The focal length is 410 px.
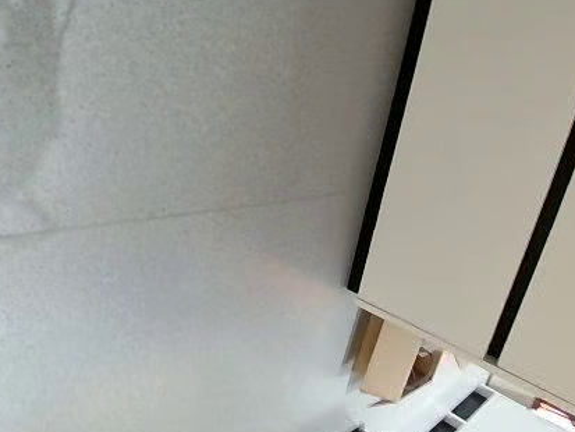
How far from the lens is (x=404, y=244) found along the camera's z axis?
0.858 meters

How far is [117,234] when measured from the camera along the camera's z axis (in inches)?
19.74

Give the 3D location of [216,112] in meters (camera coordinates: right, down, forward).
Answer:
(-0.099, -0.144, 0.584)

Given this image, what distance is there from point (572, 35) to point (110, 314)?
769 mm

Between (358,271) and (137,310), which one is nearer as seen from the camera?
(137,310)

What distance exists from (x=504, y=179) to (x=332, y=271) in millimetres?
323

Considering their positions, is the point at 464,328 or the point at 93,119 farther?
the point at 464,328

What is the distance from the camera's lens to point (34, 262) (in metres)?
0.427

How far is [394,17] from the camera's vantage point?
0.843m

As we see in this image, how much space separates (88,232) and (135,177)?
9.2 centimetres

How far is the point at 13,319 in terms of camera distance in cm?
42.0

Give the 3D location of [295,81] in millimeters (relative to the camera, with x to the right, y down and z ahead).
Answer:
(8, -207, 688)

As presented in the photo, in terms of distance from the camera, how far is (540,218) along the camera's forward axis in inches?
29.32

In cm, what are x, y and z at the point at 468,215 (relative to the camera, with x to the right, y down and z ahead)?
(30.1, 0.3, 79.9)

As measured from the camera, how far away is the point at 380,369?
38.88 inches

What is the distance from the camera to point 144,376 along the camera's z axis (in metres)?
0.575

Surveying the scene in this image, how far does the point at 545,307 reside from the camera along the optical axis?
744 mm

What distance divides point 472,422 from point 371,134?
1307 millimetres

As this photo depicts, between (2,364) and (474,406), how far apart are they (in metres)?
1.764

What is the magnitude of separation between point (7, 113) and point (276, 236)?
0.455m
